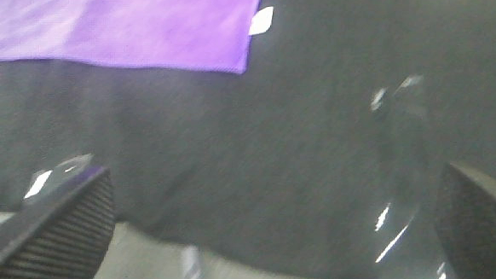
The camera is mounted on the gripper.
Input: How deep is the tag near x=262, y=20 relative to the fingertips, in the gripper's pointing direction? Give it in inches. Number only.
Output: 13.3
